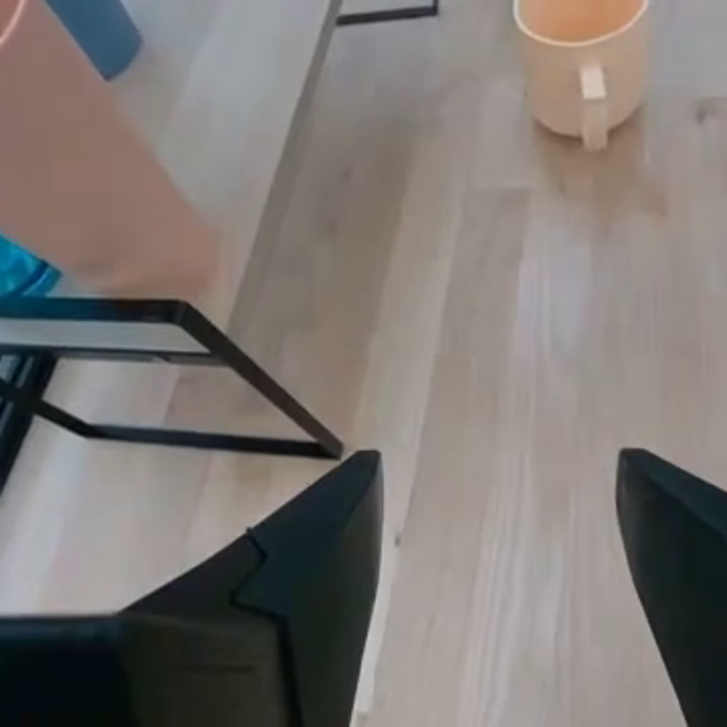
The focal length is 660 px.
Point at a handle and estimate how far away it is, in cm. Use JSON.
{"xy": [592, 71], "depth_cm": 39.9}
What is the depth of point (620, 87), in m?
0.435
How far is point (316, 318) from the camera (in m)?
0.464
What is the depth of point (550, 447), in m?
0.386
